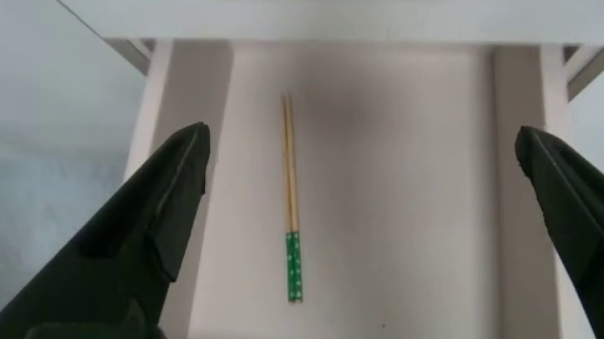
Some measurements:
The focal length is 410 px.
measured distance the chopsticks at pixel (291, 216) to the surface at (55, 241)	656 millimeters
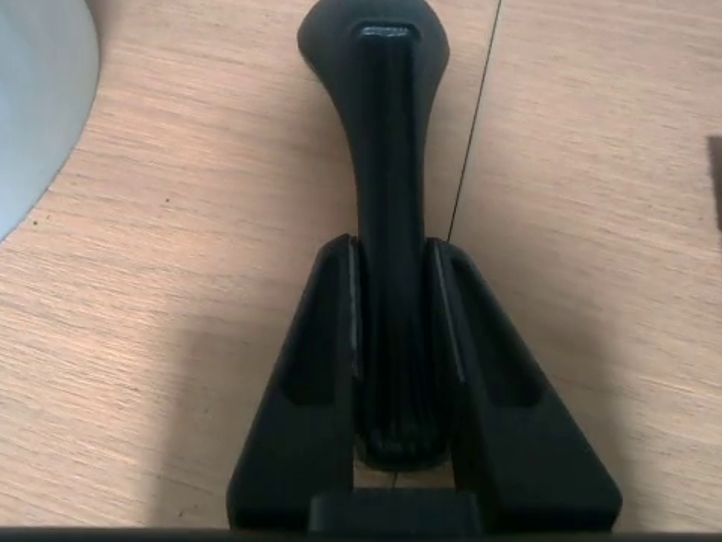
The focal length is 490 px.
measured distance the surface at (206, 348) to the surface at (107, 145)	79 millimeters
